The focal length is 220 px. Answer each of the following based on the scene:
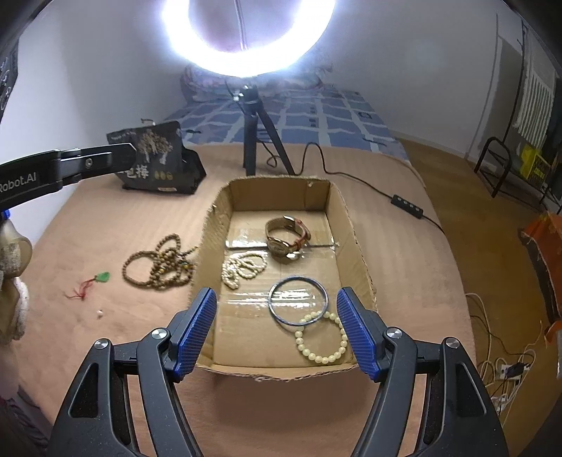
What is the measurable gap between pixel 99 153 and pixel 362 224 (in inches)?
13.94

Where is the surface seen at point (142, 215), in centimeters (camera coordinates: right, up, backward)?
(-26.4, 3.6, -36.6)

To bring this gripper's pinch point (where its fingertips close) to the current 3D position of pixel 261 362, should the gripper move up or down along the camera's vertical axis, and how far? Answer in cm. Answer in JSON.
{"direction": "down", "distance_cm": 10.1}

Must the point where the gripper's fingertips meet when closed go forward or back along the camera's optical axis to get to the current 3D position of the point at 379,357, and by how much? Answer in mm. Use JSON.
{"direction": "back", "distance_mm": 65}

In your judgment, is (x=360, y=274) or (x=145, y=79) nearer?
(x=360, y=274)

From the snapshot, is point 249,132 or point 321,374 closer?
point 321,374

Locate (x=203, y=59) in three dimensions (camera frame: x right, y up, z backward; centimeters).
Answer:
(-11.4, 27.4, -24.5)

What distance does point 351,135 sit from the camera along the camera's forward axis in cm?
61.4

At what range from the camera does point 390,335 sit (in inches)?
2.76

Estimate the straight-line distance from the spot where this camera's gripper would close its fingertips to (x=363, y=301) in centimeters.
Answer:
12.1

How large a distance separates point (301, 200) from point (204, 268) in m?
0.189

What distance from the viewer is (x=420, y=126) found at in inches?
49.85

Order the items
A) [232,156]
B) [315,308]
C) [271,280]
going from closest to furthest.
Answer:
[315,308], [271,280], [232,156]

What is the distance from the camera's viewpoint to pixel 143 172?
1.268 feet

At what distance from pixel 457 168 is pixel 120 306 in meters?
1.930

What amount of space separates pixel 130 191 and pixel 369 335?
1.778 ft

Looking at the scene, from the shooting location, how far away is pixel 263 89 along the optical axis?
0.915 meters

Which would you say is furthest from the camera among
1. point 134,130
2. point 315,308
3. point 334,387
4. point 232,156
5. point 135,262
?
point 232,156

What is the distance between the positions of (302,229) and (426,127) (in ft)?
5.619

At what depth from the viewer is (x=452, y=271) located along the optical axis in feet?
0.889

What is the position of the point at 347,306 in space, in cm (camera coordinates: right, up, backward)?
(3.5, -3.6, -9.7)

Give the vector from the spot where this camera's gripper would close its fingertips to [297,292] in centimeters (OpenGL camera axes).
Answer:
(2.5, -3.5, -12.9)

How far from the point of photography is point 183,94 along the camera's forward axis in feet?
3.089

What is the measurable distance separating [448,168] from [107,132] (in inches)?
77.05

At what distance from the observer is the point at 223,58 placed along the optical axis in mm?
240

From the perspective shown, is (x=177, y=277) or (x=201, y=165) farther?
(x=201, y=165)

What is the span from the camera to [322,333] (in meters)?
0.219
